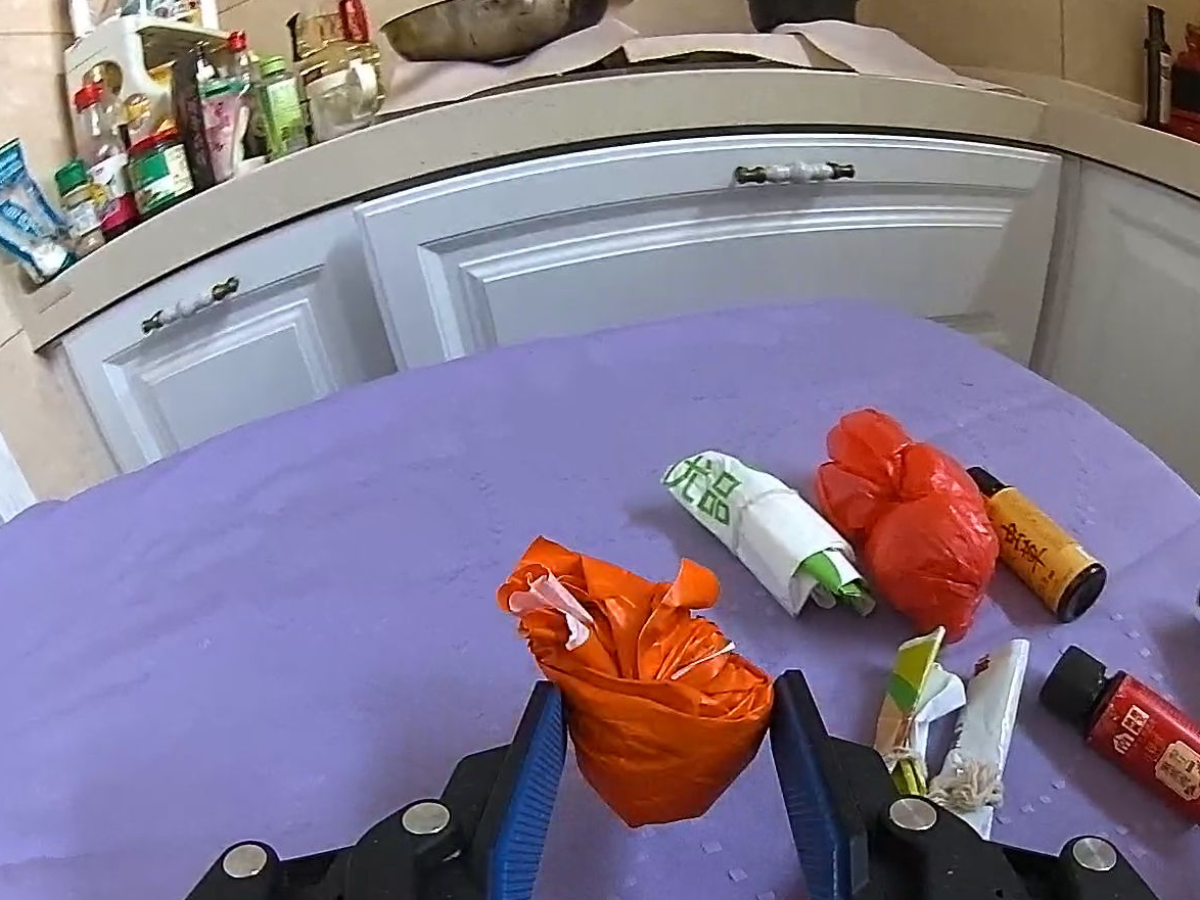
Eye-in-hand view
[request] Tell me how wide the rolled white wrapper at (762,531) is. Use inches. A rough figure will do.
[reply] 1
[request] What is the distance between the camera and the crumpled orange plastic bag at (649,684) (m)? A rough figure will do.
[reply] 0.11
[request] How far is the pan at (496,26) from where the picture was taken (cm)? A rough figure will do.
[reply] 51
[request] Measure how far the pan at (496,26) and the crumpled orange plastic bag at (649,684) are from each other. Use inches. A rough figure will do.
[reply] 30
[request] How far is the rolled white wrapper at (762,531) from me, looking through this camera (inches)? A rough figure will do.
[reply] 8
